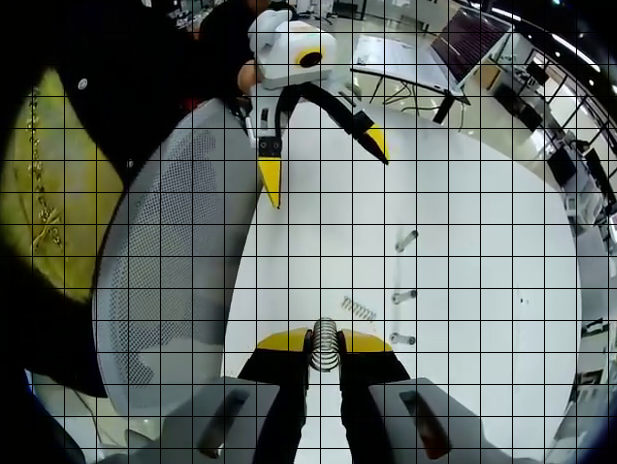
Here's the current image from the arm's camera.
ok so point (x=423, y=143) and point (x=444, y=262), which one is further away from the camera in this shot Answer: Point (x=423, y=143).
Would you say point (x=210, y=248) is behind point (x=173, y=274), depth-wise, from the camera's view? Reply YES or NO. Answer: YES.
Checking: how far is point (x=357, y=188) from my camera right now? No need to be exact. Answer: Approx. 0.37 metres.
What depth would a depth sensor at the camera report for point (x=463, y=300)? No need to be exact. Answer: Approx. 0.29 metres.
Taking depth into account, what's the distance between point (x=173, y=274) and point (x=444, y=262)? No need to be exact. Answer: Approx. 0.44 metres.
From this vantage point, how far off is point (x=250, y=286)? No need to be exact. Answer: Approx. 0.30 metres.
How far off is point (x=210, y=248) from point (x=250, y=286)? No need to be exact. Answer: Approx. 0.09 metres.
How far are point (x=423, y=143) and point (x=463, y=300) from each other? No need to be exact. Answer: Approx. 0.37 metres.
